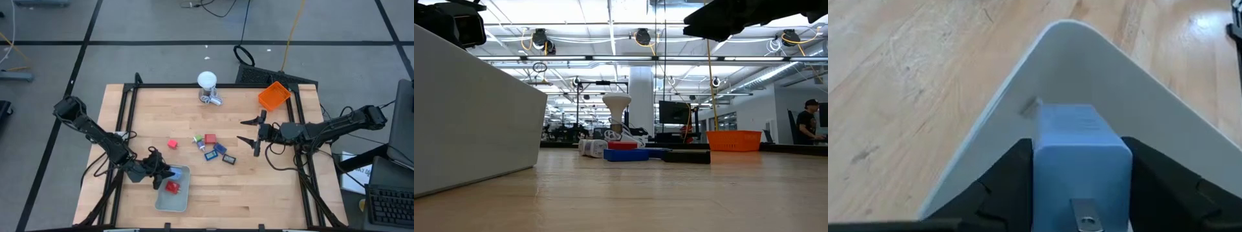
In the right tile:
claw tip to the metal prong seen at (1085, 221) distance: 1.1 in
